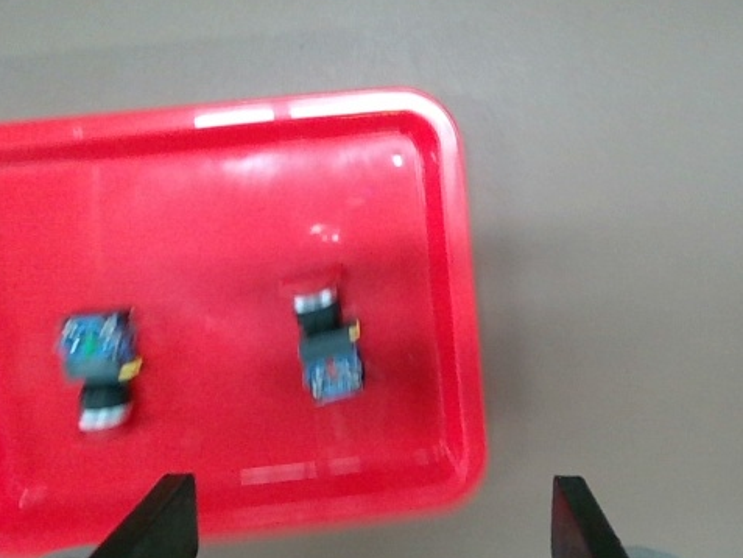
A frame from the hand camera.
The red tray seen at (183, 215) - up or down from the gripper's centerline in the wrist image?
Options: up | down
up
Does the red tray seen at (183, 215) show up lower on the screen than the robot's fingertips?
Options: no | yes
no
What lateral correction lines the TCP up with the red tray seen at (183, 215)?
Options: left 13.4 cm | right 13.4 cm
left 13.4 cm
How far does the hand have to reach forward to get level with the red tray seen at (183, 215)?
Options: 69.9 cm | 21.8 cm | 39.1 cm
21.8 cm
